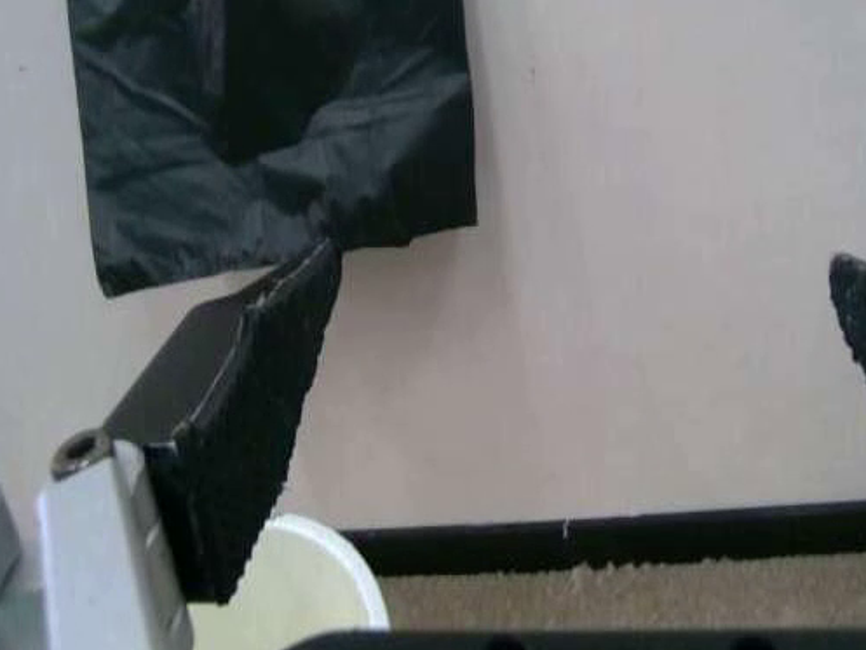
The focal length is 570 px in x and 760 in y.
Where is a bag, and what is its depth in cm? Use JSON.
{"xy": [270, 37], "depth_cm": 44.9}
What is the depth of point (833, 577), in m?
0.64
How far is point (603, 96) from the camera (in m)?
0.52
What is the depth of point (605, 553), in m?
0.67
